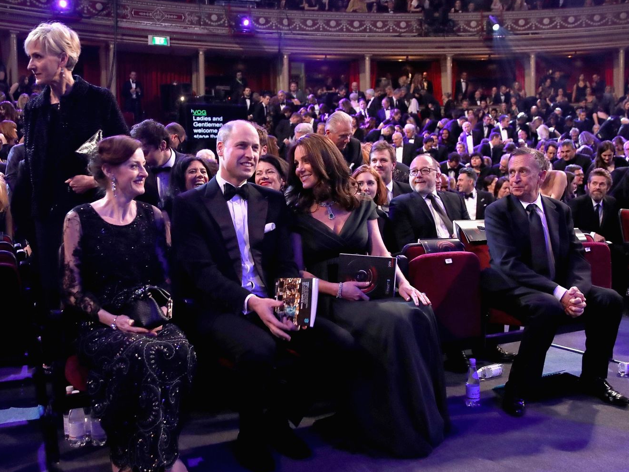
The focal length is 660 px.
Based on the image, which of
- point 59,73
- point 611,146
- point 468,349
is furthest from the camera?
point 611,146

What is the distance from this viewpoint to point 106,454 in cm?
284

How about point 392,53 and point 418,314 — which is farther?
point 392,53

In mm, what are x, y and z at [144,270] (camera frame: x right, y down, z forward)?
(-721, 145, 2778)

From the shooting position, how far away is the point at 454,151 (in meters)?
11.1

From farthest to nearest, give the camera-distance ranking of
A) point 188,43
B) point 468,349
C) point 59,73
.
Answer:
point 188,43
point 468,349
point 59,73

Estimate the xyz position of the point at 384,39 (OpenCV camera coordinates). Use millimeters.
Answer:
(1915, -5420, 18278)

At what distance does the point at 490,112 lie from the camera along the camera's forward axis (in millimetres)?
15383

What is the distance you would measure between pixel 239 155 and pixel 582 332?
3.36 metres

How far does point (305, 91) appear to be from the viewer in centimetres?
1698

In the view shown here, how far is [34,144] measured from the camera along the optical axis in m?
2.93

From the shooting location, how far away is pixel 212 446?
2.90 m

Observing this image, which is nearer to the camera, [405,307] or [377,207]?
[405,307]

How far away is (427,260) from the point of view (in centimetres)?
338

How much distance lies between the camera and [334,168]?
3.19m

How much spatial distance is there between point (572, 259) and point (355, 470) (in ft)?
6.09

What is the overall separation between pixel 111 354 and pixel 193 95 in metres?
12.3

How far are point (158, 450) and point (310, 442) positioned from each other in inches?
29.7

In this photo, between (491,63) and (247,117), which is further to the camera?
(491,63)

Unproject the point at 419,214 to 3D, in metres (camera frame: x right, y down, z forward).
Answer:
(0.67, -0.14, 4.22)

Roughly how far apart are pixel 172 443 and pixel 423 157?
8.54 ft

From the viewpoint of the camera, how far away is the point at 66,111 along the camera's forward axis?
2937 mm

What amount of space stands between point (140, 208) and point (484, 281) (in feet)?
6.09
